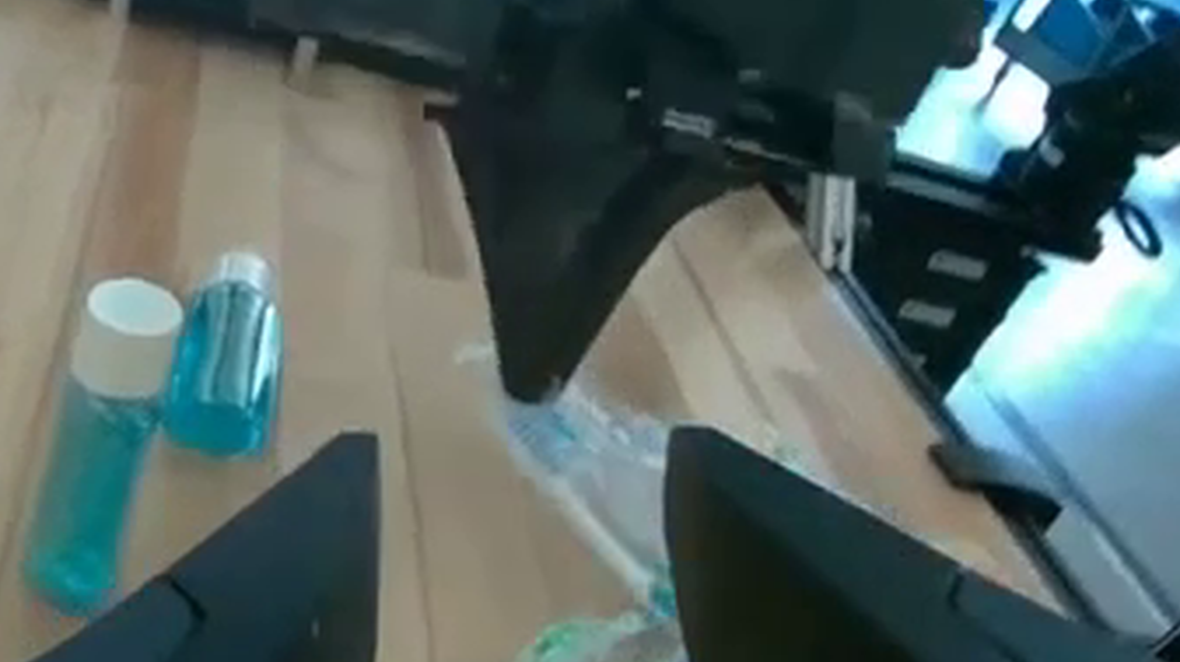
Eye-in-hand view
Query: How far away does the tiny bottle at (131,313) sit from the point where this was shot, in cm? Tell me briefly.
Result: From where the picture was taken, the tiny bottle at (131,313) is about 26.4 centimetres away.
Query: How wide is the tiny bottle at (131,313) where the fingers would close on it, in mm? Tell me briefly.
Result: The span of the tiny bottle at (131,313) from edge to edge is 23 millimetres.
